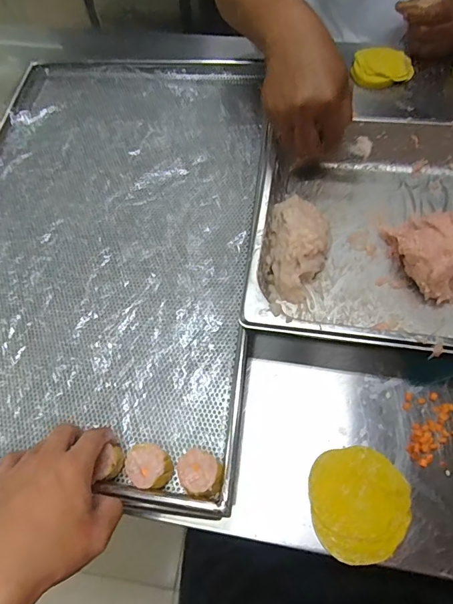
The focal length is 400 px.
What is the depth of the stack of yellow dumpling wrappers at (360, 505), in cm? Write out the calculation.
Edges: (359, 445), (359, 566)
Physical size ≈ 11.4 cm
Apparent size = 566 - 445 = 121 px
Distance = focal length * physical size / apparent size = 400 * 11.4 / 121 = 37.7 cm
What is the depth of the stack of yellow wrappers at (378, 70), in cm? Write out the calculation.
Edges: (350, 69), (414, 69)
Physical size ≈ 10.3 cm
Apparent size = 414 - 350 = 64 px
Distance = focal length * physical size / apparent size = 400 * 10.3 / 64 = 64.4 cm
